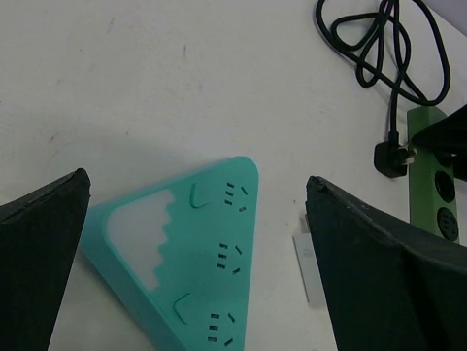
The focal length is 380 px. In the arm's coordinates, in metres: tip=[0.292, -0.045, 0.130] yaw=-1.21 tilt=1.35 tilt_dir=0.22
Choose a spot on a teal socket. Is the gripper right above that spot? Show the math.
Teal socket: at (213, 291)
Going straight down, the gripper lands at: (129, 216)
Gap right in the image ≈ 0.063 m
Gap up in the image ≈ -0.035 m
Image right, in the arm's axes = (cos(yaw), sin(yaw)) = (cos(-1.21), sin(-1.21)) = (0.353, -0.936)
Image up, in the arm's axes = (-sin(yaw), cos(yaw)) = (0.936, 0.353)
Move = gap right × image right + gap up × image up = 0.063 × (0.353, -0.936) + (-0.035) × (0.936, 0.353) = (-0.011, -0.071) m
Goal = tip + move = (0.292, -0.045) + (-0.011, -0.071) = (0.281, -0.116) m
Distance to move = √((-0.011)² + (-0.071)²) = 0.072 m
Lined up (within 0.02 m)? 0.072 ≥ 0.02, so no
